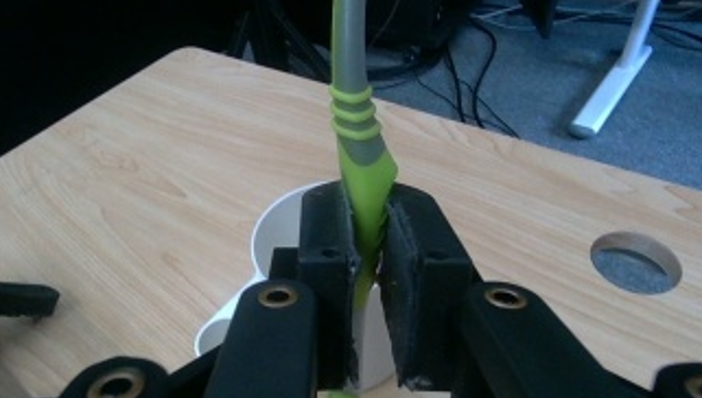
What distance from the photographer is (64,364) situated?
0.295m

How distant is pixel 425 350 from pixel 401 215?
2.6cm

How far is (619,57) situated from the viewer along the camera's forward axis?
1.408 meters

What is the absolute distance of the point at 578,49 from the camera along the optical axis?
155.2 centimetres

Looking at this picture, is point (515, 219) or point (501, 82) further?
point (501, 82)

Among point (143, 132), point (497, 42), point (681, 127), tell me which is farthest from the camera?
point (497, 42)

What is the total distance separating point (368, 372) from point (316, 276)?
7.58 inches

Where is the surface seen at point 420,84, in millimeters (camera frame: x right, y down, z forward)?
(216, -360, 1516)

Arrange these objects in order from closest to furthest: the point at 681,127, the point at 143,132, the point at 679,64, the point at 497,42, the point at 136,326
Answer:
the point at 136,326 → the point at 143,132 → the point at 681,127 → the point at 679,64 → the point at 497,42

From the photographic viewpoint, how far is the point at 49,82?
940 millimetres

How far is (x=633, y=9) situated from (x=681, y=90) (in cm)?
45.2

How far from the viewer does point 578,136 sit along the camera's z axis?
125.5 cm

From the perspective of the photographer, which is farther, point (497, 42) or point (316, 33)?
point (497, 42)

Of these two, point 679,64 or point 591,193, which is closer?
point 591,193

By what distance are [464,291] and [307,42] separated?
143.1 centimetres

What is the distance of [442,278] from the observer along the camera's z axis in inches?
3.05

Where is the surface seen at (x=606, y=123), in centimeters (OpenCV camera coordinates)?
(66.1, -19.6, 128.2)

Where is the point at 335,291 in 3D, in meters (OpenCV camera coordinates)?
(-0.003, 0.015, 0.078)

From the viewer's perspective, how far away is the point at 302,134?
0.445 m

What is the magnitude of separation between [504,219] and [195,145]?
287 mm

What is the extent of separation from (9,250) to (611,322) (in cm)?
44.5

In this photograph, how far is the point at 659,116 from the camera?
1.283 metres

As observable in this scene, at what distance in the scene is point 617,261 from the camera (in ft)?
1.113
